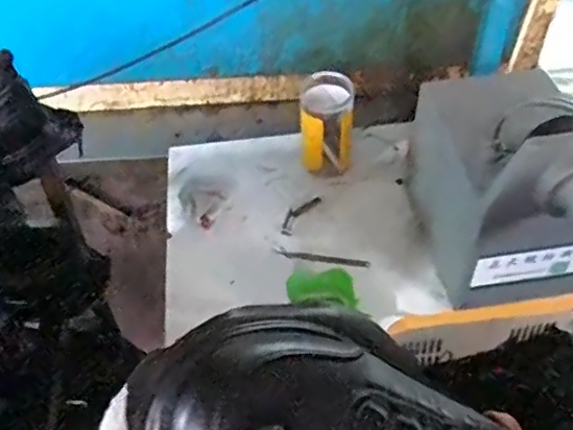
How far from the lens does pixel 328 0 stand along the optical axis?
1.141m

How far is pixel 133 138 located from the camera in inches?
48.23

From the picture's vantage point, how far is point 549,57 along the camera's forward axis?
1.894 m

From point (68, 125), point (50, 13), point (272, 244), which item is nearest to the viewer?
point (68, 125)

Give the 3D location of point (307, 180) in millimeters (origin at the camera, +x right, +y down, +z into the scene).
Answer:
(36, -60, 1014)

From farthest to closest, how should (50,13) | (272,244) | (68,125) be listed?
(50,13), (272,244), (68,125)

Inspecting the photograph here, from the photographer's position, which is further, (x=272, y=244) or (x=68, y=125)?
(x=272, y=244)

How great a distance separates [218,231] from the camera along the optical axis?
95.8 cm

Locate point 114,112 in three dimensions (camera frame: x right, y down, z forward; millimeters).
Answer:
(-368, -219, 1274)

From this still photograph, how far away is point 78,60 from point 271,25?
393 mm

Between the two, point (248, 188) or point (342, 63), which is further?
point (342, 63)

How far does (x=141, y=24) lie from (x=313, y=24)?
1.104ft

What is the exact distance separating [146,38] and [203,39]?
0.112m

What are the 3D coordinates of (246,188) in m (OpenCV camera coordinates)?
(-0.067, -0.045, 1.011)

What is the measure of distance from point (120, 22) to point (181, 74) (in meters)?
0.150

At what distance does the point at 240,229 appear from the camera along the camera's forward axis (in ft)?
3.171

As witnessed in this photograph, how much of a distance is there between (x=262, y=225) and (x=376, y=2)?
0.508m

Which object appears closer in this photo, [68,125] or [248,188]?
[68,125]

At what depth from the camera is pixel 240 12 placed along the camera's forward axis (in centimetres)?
114.5

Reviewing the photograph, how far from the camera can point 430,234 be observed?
920 millimetres

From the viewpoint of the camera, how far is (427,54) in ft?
3.926

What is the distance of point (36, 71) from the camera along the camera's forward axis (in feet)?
3.889

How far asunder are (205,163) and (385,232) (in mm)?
338
